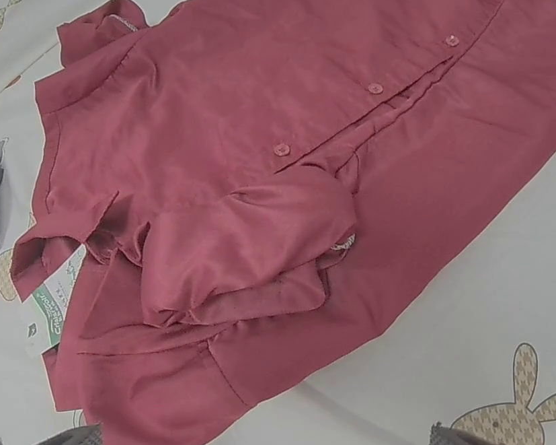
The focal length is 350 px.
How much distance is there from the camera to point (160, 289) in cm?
18.5

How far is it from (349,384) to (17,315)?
276 mm

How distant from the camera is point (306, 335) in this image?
0.186 metres

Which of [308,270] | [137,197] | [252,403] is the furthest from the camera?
[137,197]

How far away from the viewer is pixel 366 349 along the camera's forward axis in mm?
190

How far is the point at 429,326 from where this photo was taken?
188 mm

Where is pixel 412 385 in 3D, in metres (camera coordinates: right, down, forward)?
(0.076, 0.089, 0.175)

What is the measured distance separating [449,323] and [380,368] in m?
0.048

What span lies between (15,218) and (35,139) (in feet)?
0.345

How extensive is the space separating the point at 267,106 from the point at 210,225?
14.0cm

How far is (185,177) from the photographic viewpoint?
270 millimetres

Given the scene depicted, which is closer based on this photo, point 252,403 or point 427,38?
point 252,403

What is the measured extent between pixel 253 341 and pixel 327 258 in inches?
2.62

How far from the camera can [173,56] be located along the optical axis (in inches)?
12.97

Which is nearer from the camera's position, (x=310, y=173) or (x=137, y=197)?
(x=310, y=173)

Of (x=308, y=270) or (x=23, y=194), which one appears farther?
(x=23, y=194)

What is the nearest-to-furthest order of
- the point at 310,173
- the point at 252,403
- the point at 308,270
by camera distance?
1. the point at 252,403
2. the point at 308,270
3. the point at 310,173

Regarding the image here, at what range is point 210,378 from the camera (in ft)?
0.543

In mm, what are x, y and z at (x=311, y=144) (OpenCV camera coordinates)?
(25, -57, 254)

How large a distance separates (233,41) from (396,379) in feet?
1.075

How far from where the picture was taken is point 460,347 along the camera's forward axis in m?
0.179

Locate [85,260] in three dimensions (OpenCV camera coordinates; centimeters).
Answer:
(-13.2, 2.4, 21.8)

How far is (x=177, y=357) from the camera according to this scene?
177 millimetres
